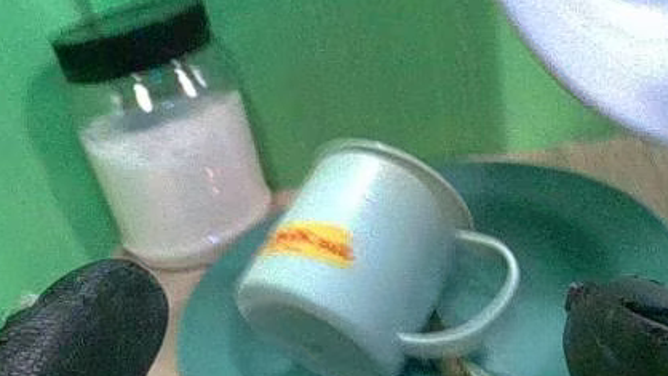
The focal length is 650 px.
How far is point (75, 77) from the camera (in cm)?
35.1
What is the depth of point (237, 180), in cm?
38.9
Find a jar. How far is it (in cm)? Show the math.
Position in the image: (162, 128)
Endpoints: (86, 158), (245, 110)
Size in the image = sqrt((245 - 86)^2 + (158 - 110)^2) = 166 px
Actual size ≈ 9.6 cm
Distance from the camera = focal length * actual size / size in the image = 650 * 9.6 / 166 = 37.6 cm
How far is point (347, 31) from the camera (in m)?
0.407
